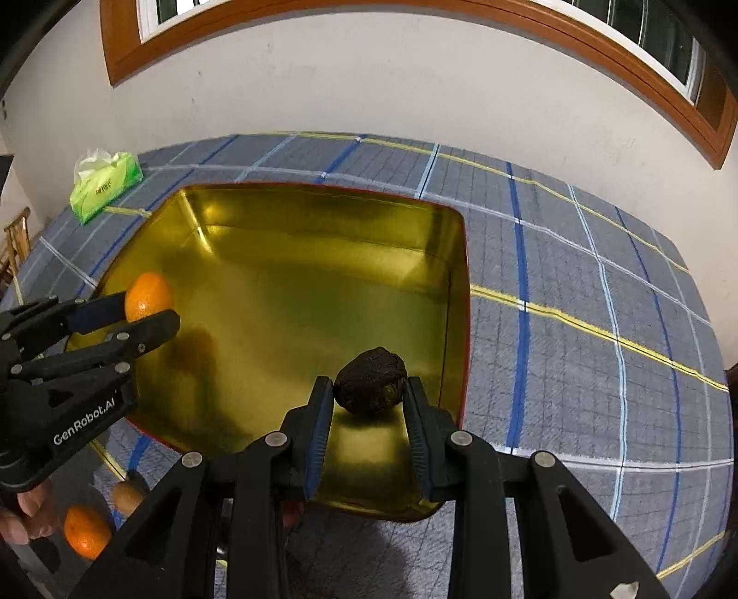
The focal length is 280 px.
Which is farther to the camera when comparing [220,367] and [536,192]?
[536,192]

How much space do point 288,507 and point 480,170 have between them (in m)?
0.38

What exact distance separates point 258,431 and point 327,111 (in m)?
0.54

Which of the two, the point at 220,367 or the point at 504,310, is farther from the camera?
the point at 504,310

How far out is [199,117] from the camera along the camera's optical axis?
1.537 ft

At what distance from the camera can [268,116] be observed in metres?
0.46

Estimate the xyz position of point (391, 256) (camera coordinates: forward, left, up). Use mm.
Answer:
(211, -18, 42)

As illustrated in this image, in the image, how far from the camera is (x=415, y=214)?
185 mm

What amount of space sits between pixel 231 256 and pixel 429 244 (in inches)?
6.21

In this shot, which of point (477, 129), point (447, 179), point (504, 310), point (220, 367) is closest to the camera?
point (220, 367)

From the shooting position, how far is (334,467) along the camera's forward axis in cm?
13.2

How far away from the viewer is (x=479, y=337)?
177 mm

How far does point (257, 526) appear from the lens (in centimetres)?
4.5

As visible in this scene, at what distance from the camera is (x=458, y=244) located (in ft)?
0.56

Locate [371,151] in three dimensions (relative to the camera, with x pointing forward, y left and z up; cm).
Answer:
(31.8, -0.5, 20.4)

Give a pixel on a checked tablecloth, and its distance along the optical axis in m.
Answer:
[577,300], 0.197 m

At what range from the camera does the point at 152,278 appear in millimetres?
135

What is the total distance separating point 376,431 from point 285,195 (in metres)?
0.17
